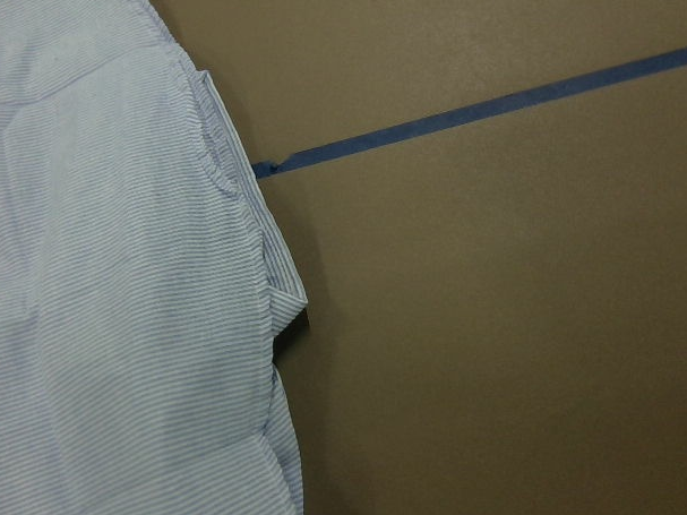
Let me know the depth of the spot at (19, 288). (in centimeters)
29.6 centimeters

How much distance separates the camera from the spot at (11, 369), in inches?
11.2 inches

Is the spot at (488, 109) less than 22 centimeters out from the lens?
nope

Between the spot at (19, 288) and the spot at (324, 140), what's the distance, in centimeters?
19.0 centimeters

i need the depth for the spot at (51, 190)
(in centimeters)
31.6 centimeters

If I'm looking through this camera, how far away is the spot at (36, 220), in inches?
12.3 inches

